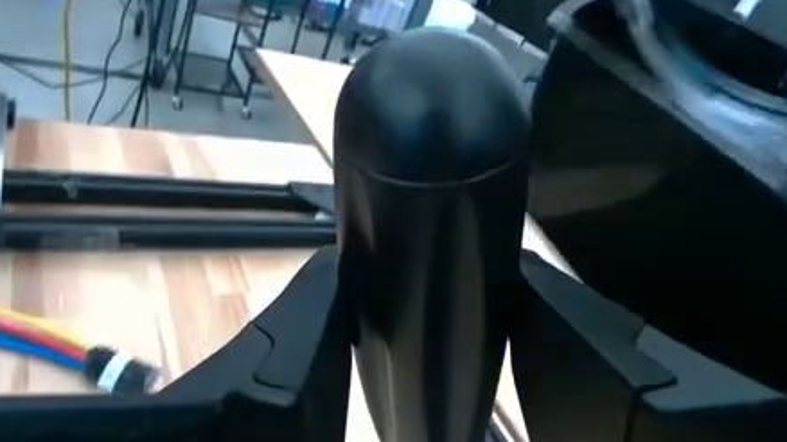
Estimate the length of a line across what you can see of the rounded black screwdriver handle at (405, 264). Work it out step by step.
True span ≈ 2.7 cm
Endpoints: (340, 264), (516, 264)
Span in the image = 516 - 340 = 176 px
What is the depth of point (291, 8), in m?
2.792
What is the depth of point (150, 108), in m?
2.263
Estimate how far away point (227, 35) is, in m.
2.797
